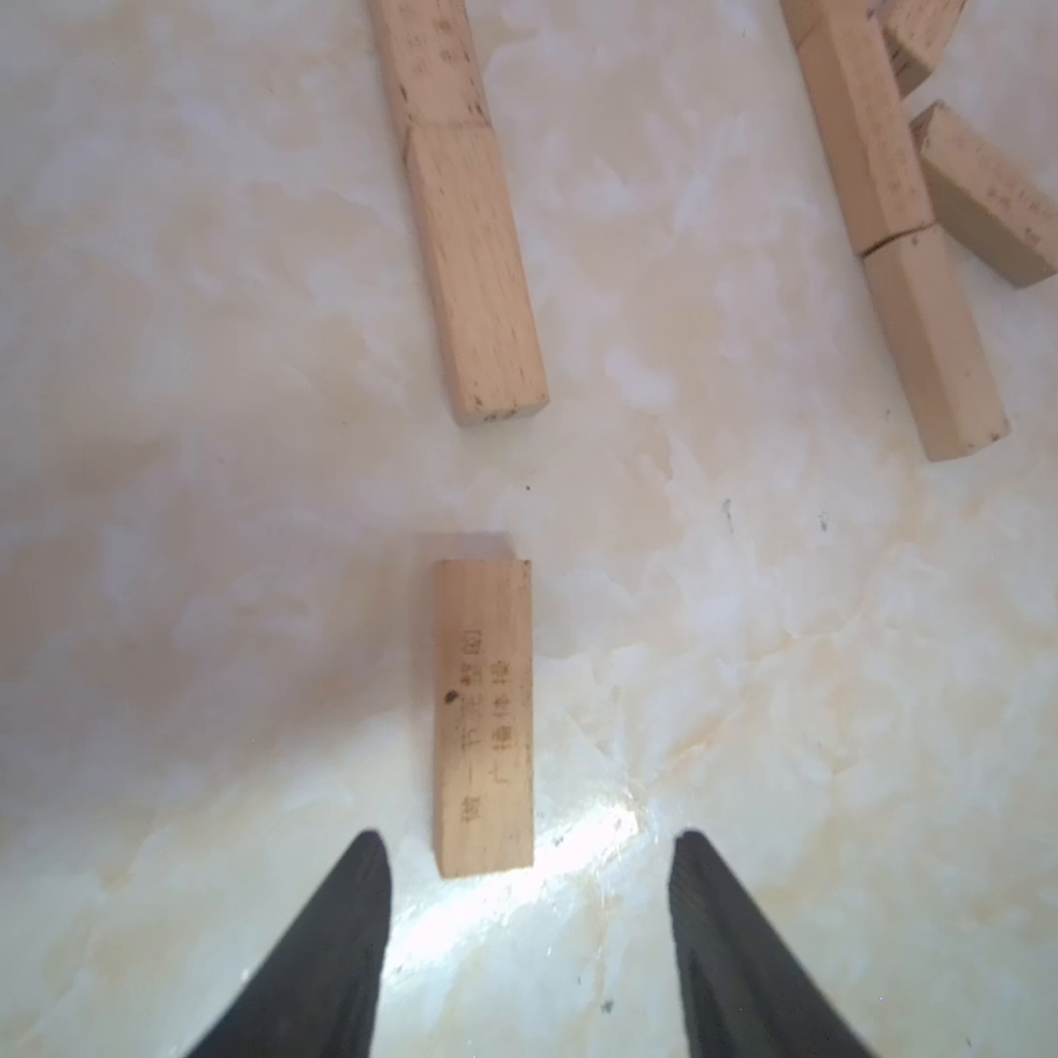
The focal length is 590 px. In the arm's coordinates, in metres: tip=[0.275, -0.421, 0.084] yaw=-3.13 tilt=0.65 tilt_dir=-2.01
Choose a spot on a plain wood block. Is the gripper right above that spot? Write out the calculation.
Plain wood block: pixel (1003, 218)
Going straight down, the gripper lands at: (457, 761)
Error right in the image ≈ 0.204 m
Error up in the image ≈ 0.170 m
Image right, in the arm's axes = (cos(yaw), sin(yaw)) = (cos(-3.13), sin(-3.13)) = (-1.000, -0.012)
Image up, in the arm's axes = (-sin(yaw), cos(yaw)) = (0.012, -1.000)
Move = error right · image right + error up · image up = 0.204 · (-1.000, -0.012) + 0.170 · (0.012, -1.000) = (-0.202, -0.172) m
New position = tip + move = (0.275, -0.421) + (-0.202, -0.172) = (0.073, -0.593) m
Length of the move = √((-0.202)² + (-0.172)²) = 0.265 m
Lined up (within 0.02 m)? 0.265 ≥ 0.02, so no
